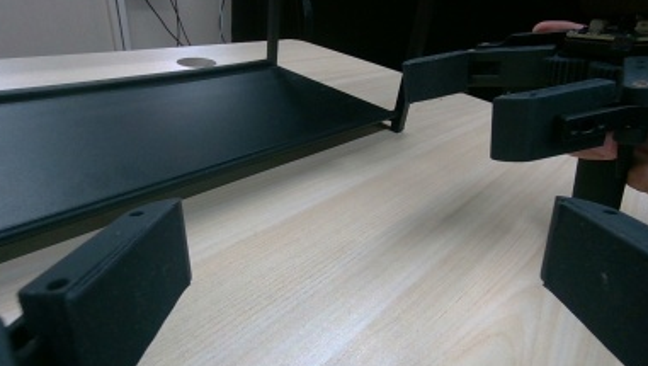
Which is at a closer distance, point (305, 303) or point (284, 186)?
point (305, 303)

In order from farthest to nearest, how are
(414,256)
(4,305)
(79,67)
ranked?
(79,67)
(414,256)
(4,305)

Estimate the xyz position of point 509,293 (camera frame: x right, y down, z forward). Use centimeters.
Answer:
(8.6, 5.2, 16.9)

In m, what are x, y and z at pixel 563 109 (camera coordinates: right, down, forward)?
(0.102, -0.031, 0.153)

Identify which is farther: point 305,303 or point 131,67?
point 131,67

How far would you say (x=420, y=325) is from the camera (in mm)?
149

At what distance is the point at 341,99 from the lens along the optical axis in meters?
0.341

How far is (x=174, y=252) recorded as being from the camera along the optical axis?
0.273 ft

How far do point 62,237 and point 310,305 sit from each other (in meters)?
0.120

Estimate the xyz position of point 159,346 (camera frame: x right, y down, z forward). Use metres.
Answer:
(-0.058, 0.058, 0.132)

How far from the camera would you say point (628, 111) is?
0.500 ft

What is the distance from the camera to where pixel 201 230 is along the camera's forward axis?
0.186 m

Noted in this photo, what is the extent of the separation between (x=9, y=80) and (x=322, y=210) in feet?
1.056

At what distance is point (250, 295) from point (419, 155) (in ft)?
0.591

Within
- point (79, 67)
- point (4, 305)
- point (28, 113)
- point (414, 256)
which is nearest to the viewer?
point (4, 305)

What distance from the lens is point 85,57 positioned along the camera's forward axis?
0.416 metres

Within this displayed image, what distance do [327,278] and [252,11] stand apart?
1367 mm

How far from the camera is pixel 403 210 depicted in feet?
0.718

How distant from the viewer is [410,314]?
0.154 metres

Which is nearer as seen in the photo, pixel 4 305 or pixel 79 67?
pixel 4 305

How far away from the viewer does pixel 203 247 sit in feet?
0.578

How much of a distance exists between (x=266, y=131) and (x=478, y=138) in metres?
0.189

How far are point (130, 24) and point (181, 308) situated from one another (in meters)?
1.580
